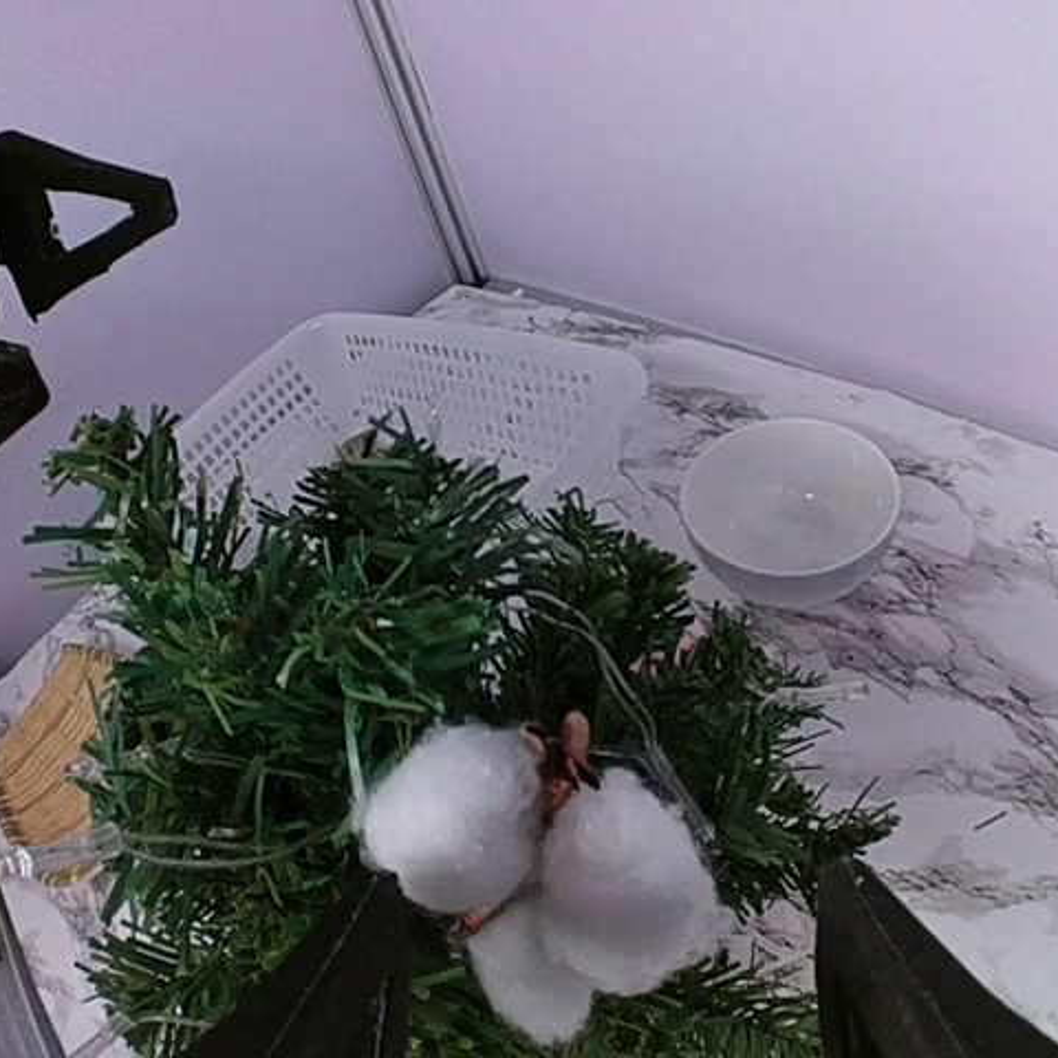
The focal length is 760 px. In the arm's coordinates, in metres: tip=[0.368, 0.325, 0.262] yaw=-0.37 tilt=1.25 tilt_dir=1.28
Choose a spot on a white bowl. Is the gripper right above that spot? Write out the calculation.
White bowl: at (787, 497)
Where the gripper would land: (688, 996)
Error right in the picture ≈ 0.062 m
Error up in the picture ≈ 0.291 m
Picture right, in the arm's axes = (cos(yaw), sin(yaw)) = (cos(-0.37), sin(-0.37)) = (0.932, -0.362)
Picture up, in the arm's axes = (-sin(yaw), cos(yaw)) = (0.362, 0.932)
Move = error right · picture right + error up · picture up = 0.062 · (0.932, -0.362) + 0.291 · (0.362, 0.932) = (0.163, 0.249) m
Goal = tip + move = (0.368, 0.325) + (0.163, 0.249) = (0.531, 0.574) m
Distance to move = √(0.163² + 0.249²) = 0.298 m
Lined up (within 0.02 m)? 0.298 ≥ 0.02, so no
